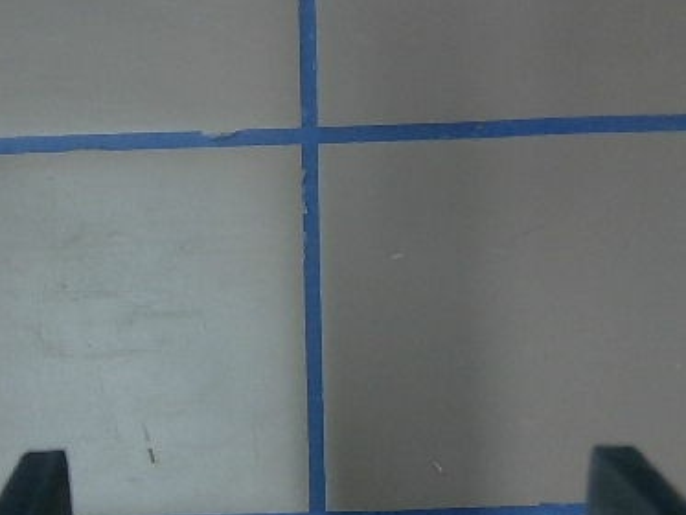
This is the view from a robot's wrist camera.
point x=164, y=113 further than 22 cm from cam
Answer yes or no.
yes

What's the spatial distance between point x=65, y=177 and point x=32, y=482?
about 40 cm

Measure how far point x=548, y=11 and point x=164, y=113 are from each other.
about 23 cm

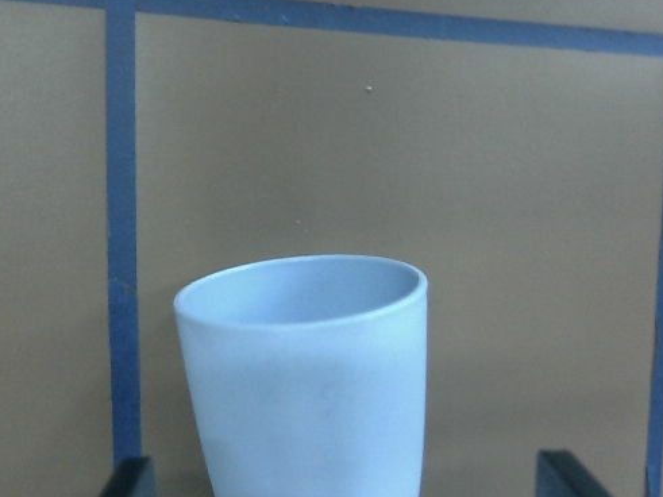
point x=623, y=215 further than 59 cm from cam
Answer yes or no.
no

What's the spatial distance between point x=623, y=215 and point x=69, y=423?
about 23 cm

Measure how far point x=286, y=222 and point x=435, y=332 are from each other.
about 7 cm

